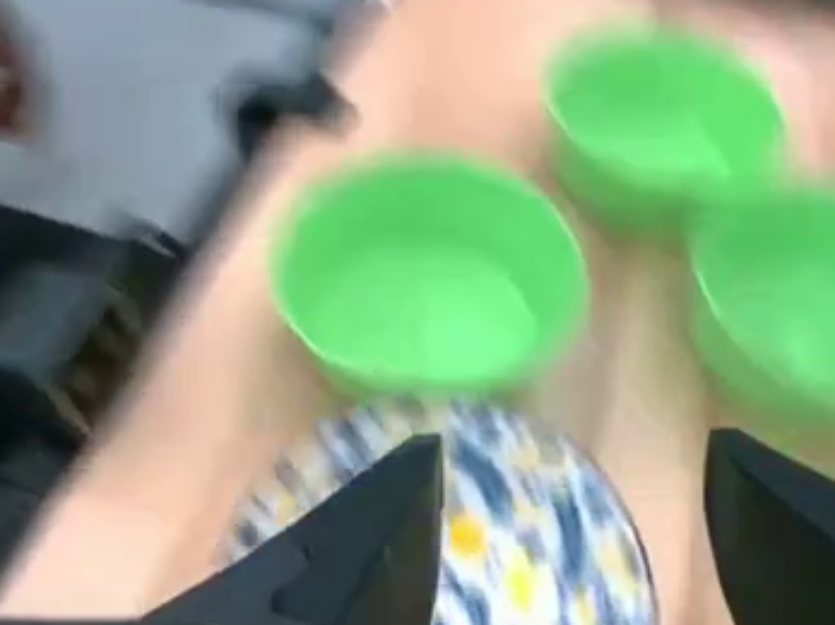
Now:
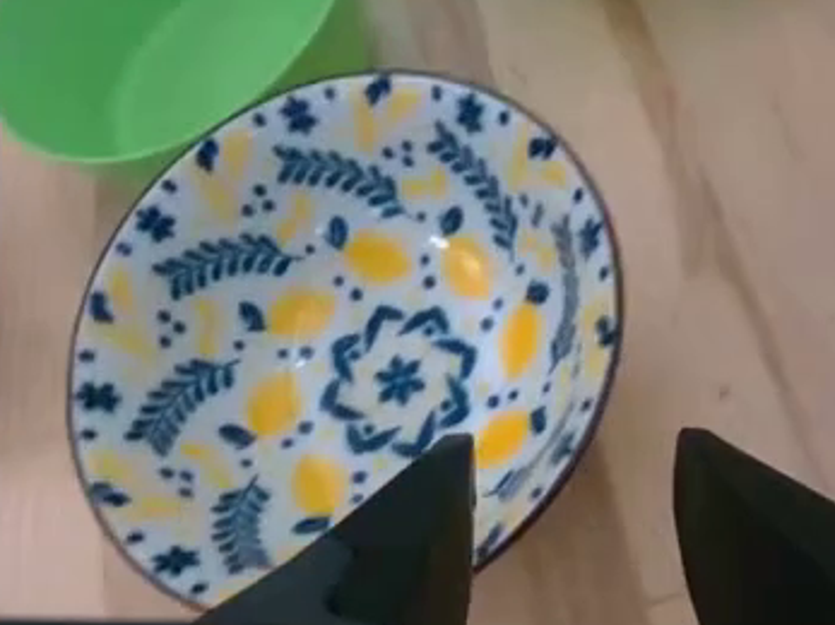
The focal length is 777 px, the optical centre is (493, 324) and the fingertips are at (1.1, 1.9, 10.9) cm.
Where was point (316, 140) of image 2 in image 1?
[487, 450]
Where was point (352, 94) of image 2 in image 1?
[524, 429]
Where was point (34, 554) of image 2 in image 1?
[79, 587]
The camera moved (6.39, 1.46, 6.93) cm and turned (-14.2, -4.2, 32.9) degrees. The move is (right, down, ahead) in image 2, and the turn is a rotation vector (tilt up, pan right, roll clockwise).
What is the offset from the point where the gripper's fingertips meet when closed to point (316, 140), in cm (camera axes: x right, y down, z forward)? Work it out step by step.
Match in image 1: (487, 450)
Lens distortion: small
With the camera's turn undone = (487, 450) rotated by (14.2, 4.2, -32.9) degrees = (556, 234)
Parallax in x = 556 - 316 = 240 px
Pixels from centre = 556 - 493 = 63 px
Depth = (focal length · move right - pixels from centre · move ahead) / parallax = (777 · 6.39 - 63 · 6.93) / 240 = (4965.03 - 436.59) / 240 = 4528.44 / 240 = 18.9 cm
Right of the camera = (x - centre x) · depth / focal length = (316 - 493) · 18.9 / 777 = -4.3 cm
Down from the camera = (y - centre y) · depth / focal length = (140 - 324) · 18.9 / 777 = -4.5 cm
From the fingertips = (right, down, depth) - fingertips = (-4.3, -4.5, 18.9) - (1.1, 1.9, 10.9) = (-5.4, -6.4, 8.0) cm
Would the fingertips close on that exact spot? no
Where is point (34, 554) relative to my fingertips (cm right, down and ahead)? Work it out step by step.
Match in image 1: (79, 587)
Lens distortion: small
With the camera's turn undone = (79, 587) rotated by (14.2, 4.2, -32.9) degrees = (310, 536)
Parallax in x = 310 - 34 = 276 px
Pixels from centre = 310 - 493 = -183 px
Depth = (focal length · move right - pixels from centre · move ahead) / parallax = (777 · 6.39 - (-183) · 6.93) / 276 = (4965.03 - (-1268.19)) / 276 = 6233.22 / 276 = 22.6 cm
Right of the camera ≈ -13.5 cm
Down from the camera ≈ 6.8 cm
From the fingertips = (right, down, depth) - fingertips = (-13.5, 6.8, 22.6) - (1.1, 1.9, 10.9) = (-14.6, 4.9, 11.7) cm
Would the fingertips close on that exact spot? no
